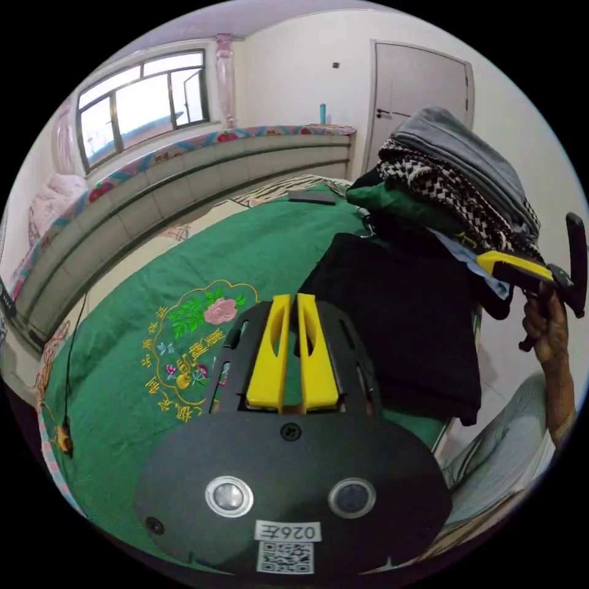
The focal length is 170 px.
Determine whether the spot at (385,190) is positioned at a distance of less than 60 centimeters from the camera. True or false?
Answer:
true
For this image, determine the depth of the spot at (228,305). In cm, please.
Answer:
about 33.9 centimeters
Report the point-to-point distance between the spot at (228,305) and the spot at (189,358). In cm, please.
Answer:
about 13.0 centimeters
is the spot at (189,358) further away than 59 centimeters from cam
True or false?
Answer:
false
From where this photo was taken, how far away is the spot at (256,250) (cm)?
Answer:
about 44.3 centimeters
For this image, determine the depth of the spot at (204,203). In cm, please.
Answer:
about 100.8 centimeters
